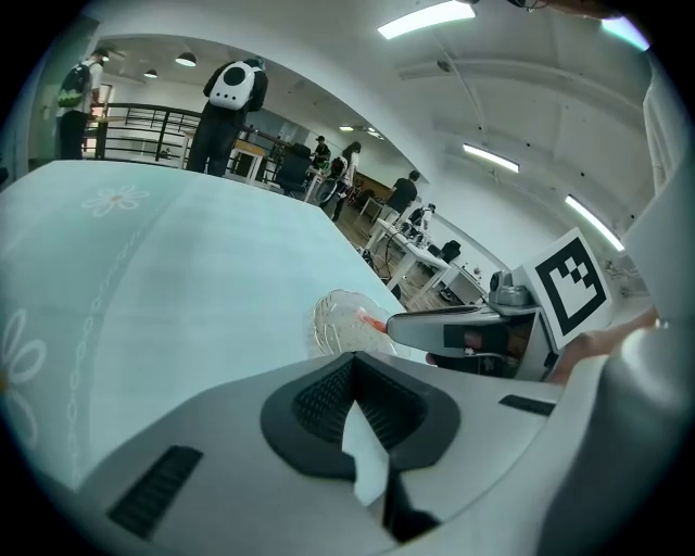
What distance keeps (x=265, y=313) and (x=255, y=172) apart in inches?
84.52

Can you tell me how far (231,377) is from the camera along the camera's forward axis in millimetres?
120

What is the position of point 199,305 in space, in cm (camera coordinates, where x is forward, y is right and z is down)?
(14.7, -17.3, 3.3)

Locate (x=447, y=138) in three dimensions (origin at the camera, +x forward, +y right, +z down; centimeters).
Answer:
(285.7, 232.6, -330.8)

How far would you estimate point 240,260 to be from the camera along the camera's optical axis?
0.23m

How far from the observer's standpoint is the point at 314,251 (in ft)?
1.24

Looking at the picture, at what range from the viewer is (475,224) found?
3.22 m

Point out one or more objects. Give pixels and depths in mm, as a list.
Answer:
- plate (339, 323): 241 mm

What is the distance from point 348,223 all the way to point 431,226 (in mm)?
2315

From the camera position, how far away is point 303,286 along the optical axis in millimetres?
270

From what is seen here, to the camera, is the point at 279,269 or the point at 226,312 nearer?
the point at 226,312

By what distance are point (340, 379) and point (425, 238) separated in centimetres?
141.6

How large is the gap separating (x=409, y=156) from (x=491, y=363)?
4391mm

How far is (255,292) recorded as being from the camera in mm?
208

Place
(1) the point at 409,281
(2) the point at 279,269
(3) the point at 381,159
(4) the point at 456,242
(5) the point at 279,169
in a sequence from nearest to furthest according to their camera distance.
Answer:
(2) the point at 279,269, (5) the point at 279,169, (1) the point at 409,281, (4) the point at 456,242, (3) the point at 381,159

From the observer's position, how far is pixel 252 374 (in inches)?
5.27

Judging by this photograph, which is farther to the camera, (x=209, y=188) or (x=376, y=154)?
(x=376, y=154)

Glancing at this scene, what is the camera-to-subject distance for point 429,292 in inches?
115.90
